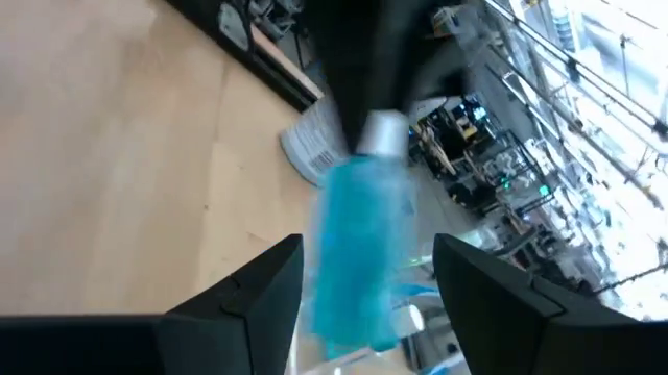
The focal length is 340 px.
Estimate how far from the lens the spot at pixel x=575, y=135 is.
~166 inches

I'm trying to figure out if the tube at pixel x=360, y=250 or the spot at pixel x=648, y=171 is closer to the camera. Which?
the tube at pixel x=360, y=250

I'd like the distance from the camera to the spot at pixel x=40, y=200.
~8 inches

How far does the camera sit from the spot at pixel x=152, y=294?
~9 inches

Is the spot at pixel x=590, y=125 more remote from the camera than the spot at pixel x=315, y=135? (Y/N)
Y

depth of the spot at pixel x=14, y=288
~7 inches

